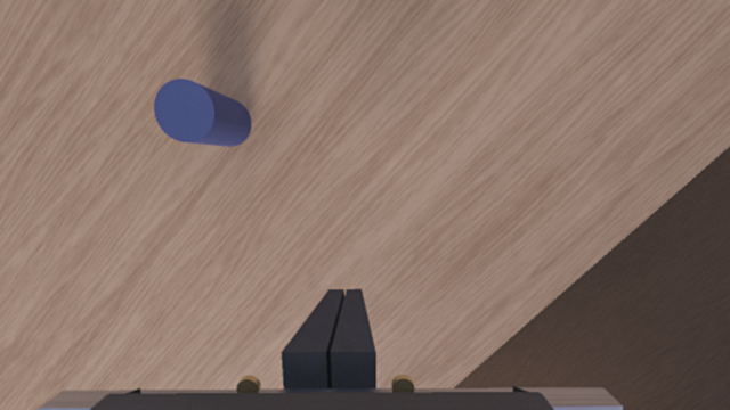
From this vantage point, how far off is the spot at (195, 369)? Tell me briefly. That's 0.190 m.
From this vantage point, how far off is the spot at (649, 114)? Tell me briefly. That's 0.154 m.
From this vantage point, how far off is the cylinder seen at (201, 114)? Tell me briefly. That's 0.124 m.
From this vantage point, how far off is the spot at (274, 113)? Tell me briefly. That's 0.160 m.
